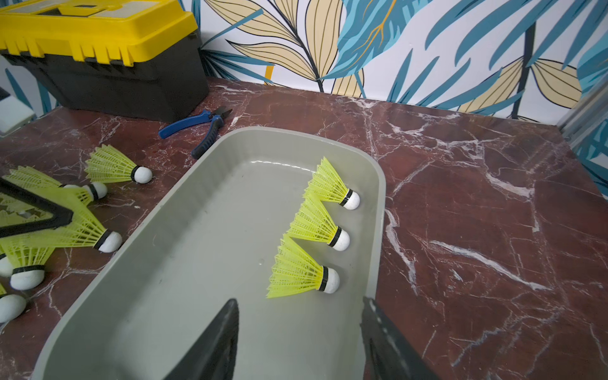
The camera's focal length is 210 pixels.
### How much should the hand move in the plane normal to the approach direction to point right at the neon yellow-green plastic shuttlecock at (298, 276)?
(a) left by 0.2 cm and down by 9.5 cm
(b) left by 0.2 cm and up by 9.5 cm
(a) left by 0.2 cm and down by 9.5 cm

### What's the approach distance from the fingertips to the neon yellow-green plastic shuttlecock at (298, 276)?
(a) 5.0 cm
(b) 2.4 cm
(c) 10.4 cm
(c) 10.4 cm

